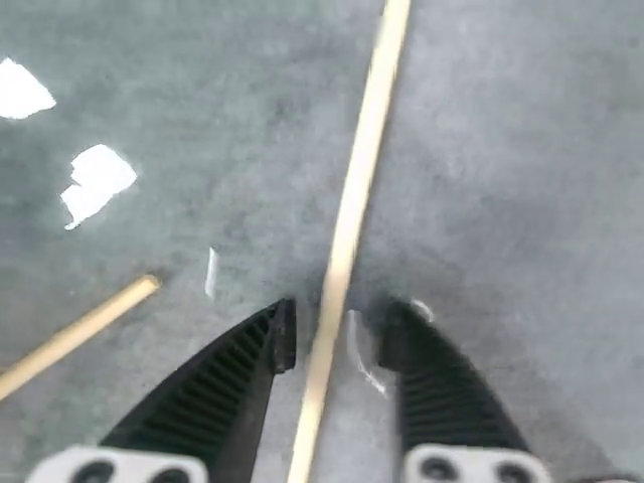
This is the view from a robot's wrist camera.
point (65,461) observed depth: 7.1 cm
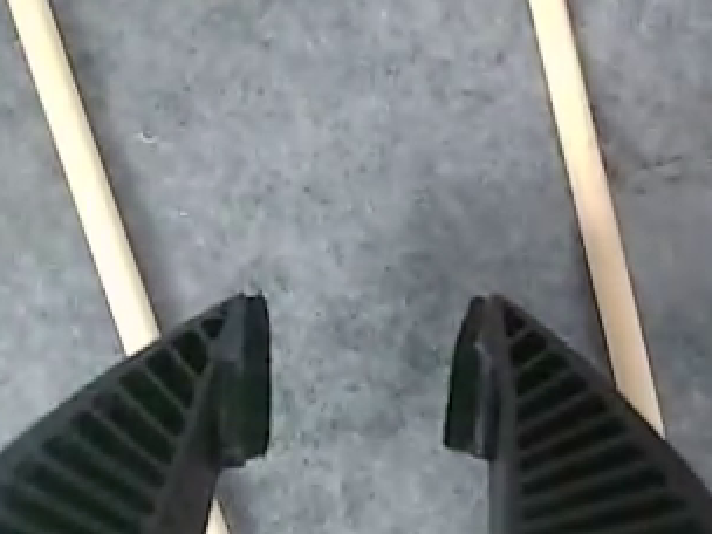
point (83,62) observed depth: 17.0 cm
